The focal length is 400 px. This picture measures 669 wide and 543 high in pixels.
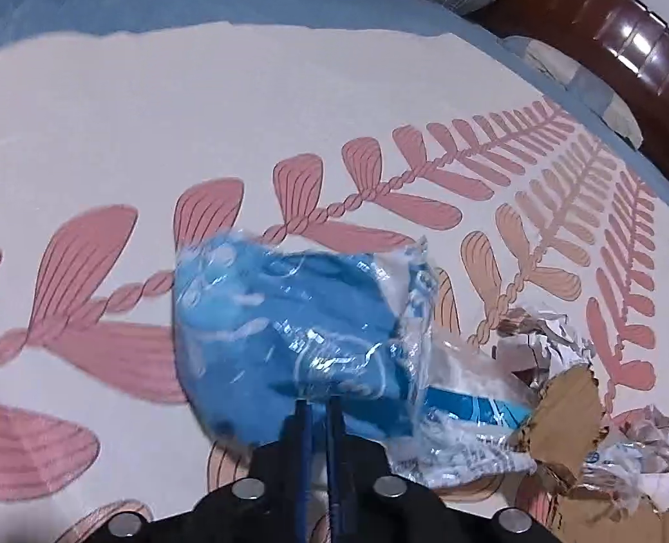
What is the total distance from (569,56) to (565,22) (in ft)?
0.57

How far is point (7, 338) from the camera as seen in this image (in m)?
0.10

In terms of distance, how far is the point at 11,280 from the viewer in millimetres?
119

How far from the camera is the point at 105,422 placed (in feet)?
0.35

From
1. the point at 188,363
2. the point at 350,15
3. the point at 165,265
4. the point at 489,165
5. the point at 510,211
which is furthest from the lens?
the point at 350,15

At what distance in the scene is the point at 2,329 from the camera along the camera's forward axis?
0.10 m

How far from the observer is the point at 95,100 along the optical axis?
0.23m

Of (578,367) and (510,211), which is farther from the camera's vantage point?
(510,211)

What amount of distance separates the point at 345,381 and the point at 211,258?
7.0 centimetres

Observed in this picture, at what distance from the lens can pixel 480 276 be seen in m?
0.26

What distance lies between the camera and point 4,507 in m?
0.07

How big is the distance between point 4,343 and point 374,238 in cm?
20.6

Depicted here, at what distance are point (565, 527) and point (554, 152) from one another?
0.58 meters

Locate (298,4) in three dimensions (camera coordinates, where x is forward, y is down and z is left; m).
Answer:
(0.632, -0.517, 0.060)

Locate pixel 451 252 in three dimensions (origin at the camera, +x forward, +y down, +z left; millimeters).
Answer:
(268, -14, -81)

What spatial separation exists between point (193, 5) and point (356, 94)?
0.34m

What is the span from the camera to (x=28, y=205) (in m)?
0.15

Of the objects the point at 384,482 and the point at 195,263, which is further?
the point at 195,263

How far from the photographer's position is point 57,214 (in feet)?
0.51

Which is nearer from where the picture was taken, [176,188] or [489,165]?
[176,188]

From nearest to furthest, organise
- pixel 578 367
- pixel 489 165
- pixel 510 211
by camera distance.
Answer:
pixel 578 367 < pixel 510 211 < pixel 489 165

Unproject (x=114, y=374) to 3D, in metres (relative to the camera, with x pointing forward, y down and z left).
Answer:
(0.120, 0.035, 0.077)

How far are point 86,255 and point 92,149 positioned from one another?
92 mm
